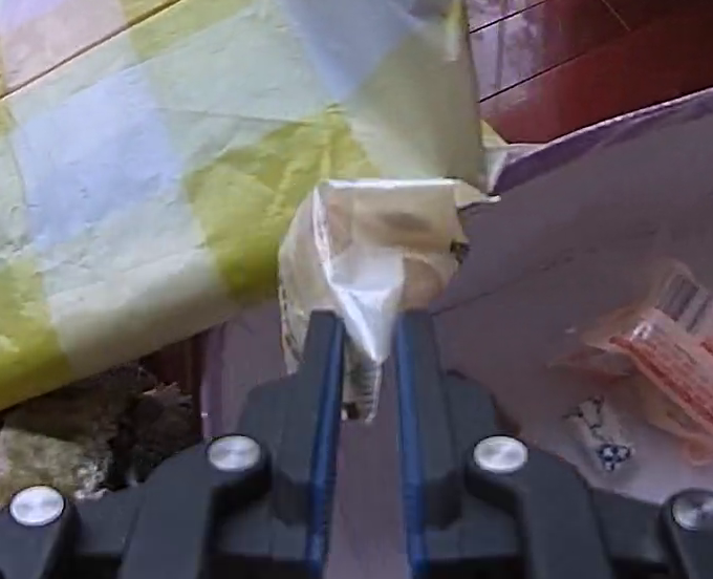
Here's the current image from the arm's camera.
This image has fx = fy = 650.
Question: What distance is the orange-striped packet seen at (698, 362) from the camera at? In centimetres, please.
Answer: Around 24.0 centimetres.

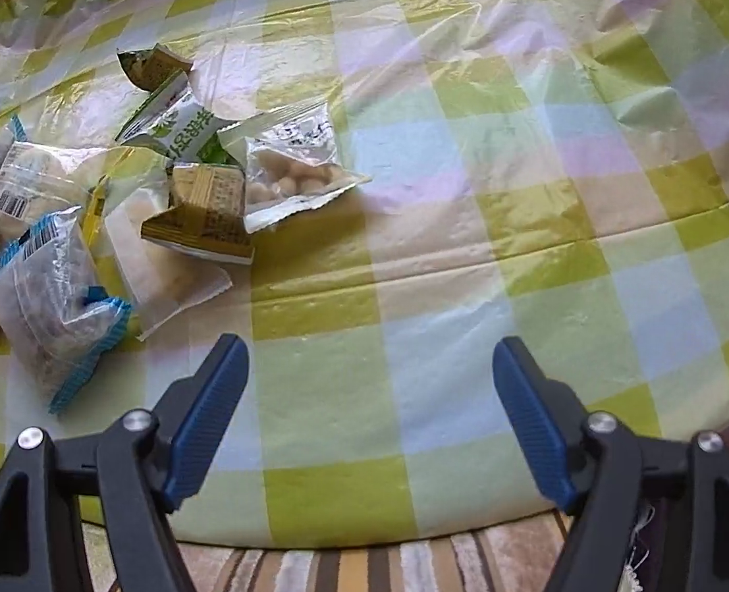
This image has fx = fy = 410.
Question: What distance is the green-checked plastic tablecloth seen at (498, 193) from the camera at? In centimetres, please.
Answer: Around 18.9 centimetres.

